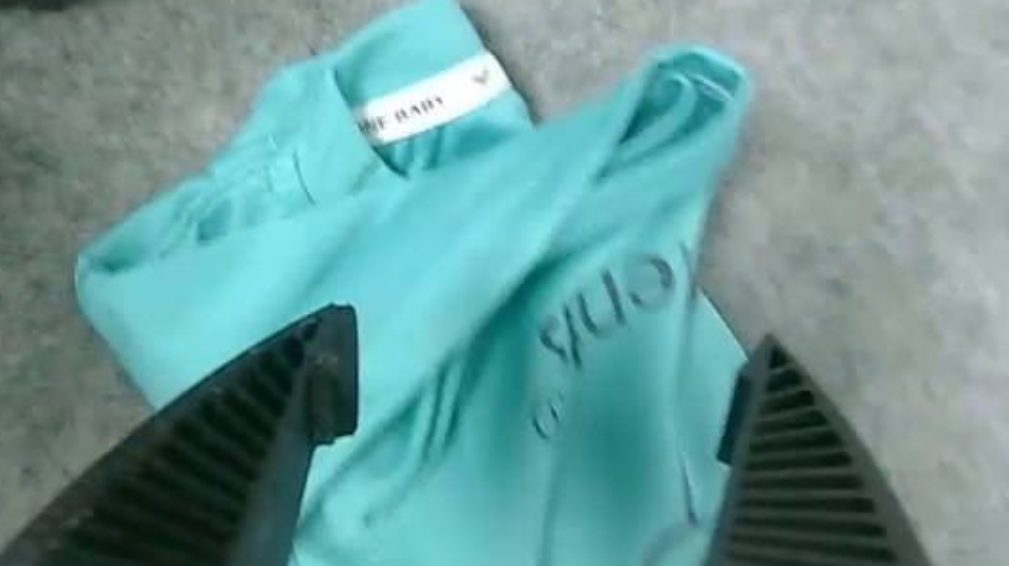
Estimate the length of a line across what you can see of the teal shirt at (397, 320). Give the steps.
Physical span ≈ 15.6 cm
Edge pixels: (89, 316), (723, 326)
Span in the image = √((723 − 89)² + (326 − 316)²) = 634 px
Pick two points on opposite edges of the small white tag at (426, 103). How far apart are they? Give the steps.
Physical span ≈ 3.7 cm
Edge pixels: (363, 131), (503, 71)
Span in the image = √((503 − 363)² + (131 − 71)²) = 152 px
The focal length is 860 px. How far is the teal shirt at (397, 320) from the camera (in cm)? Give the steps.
Depth = focal length × physical span / span in the image = 860 × 15.6 / 634 = 21.2 cm
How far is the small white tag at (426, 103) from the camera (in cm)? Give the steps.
Depth = focal length × physical span / span in the image = 860 × 3.7 / 152 = 20.9 cm
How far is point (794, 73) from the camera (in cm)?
23.6
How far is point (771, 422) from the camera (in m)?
0.102
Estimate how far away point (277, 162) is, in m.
0.206
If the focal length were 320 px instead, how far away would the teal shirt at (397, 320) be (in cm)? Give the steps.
Depth = focal length × physical span / span in the image = 320 × 15.6 / 634 = 7.9 cm
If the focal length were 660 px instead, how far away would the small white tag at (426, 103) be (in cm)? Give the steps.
Depth = focal length × physical span / span in the image = 660 × 3.7 / 152 = 16.1 cm
